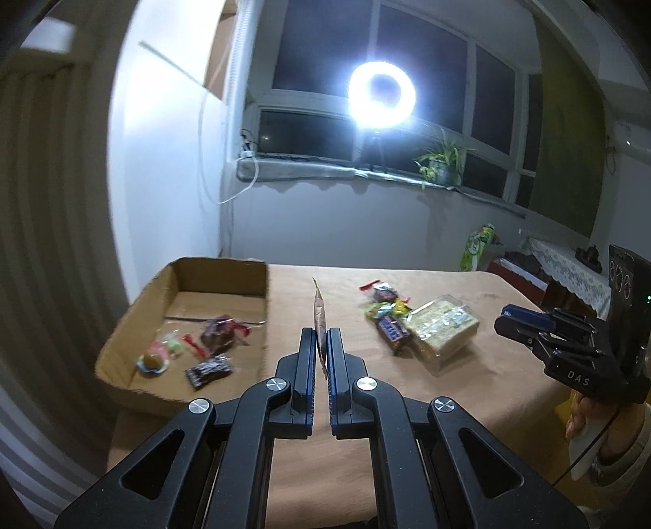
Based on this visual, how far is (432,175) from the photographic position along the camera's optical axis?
33.18 inches

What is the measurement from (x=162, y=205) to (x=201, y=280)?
14.3 centimetres

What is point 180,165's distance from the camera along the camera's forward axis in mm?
395

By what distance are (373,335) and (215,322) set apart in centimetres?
22.2

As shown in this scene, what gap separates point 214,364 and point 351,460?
0.579ft

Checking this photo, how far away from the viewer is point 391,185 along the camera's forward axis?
0.905 meters

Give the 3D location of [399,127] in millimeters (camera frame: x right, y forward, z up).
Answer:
(552, 1488, 1007)

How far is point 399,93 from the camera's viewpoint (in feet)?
2.588

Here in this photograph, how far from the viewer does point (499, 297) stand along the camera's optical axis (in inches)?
20.14

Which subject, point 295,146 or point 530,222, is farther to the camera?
point 295,146

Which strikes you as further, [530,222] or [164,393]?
[530,222]

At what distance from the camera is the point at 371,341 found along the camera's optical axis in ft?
1.131

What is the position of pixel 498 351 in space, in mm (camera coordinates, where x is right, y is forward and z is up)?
(303, 332, -136)

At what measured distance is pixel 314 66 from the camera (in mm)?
1215

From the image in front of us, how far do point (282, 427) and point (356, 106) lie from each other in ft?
3.433

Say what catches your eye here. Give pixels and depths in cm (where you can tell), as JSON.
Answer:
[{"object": "tan table", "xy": [468, 391], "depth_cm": 26.0}, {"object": "thin pink sachet", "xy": [318, 318]}, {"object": "cardboard box", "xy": [228, 277], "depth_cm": 39.1}]

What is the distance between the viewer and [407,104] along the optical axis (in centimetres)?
81.1
